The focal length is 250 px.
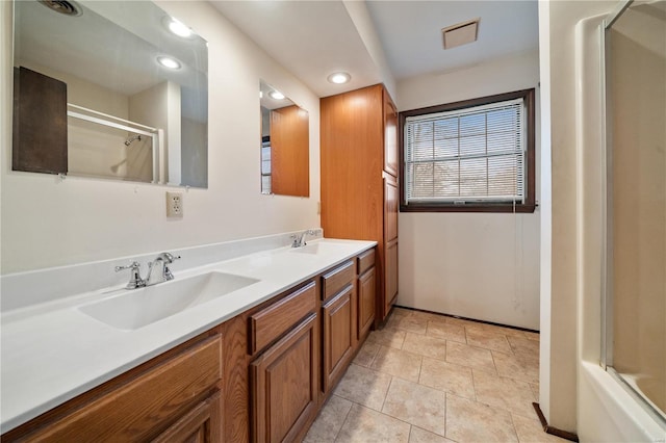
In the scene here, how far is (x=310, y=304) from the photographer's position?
46.1 inches

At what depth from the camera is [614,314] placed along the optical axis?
1.13 m

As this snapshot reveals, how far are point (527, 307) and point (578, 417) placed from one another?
48.8 inches

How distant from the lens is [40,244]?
790 millimetres

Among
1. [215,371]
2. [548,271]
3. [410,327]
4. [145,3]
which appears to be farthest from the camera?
[410,327]

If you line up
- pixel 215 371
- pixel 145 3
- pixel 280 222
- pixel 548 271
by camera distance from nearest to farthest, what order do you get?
pixel 215 371 < pixel 145 3 < pixel 548 271 < pixel 280 222

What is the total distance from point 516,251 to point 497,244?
0.15 metres

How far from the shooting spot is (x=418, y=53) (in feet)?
7.38

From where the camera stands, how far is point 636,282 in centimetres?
112

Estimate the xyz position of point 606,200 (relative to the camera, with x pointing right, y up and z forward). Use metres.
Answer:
(1.24, 0.10, 1.13)

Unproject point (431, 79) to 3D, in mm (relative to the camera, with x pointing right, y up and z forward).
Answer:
(1016, 1468, 2578)

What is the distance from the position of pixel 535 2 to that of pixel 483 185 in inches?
53.1

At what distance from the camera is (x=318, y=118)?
2410 millimetres

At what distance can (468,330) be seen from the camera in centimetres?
230

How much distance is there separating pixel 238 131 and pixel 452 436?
200 centimetres

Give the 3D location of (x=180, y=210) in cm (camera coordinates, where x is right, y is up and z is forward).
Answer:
(-73, 5, 119)

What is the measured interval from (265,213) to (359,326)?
41.7 inches

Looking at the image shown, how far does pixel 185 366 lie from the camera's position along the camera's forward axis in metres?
0.62

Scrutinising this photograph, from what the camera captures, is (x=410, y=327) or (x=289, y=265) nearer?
(x=289, y=265)

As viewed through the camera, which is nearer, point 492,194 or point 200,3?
point 200,3

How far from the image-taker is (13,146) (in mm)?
757

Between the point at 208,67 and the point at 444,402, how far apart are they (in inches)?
89.9

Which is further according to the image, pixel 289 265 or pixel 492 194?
pixel 492 194
